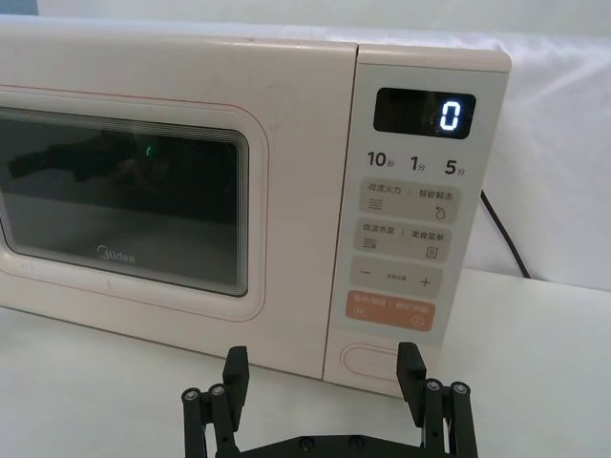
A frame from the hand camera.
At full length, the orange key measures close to fifty-nine millimetres.
